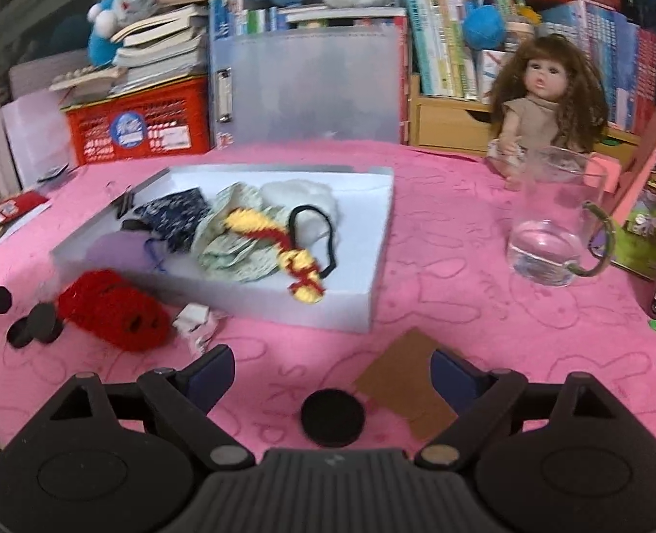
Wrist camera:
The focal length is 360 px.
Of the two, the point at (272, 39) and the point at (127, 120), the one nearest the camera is the point at (272, 39).
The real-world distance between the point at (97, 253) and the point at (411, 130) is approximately 50.1 cm.
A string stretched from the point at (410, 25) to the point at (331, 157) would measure 27.8 cm.
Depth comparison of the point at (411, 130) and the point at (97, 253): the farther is the point at (411, 130).
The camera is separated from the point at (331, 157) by 52.6 cm.
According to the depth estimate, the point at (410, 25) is 50.0 cm from the camera.
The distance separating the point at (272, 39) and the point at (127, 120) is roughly 34.8 cm.
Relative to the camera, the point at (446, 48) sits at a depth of 53.8 cm.
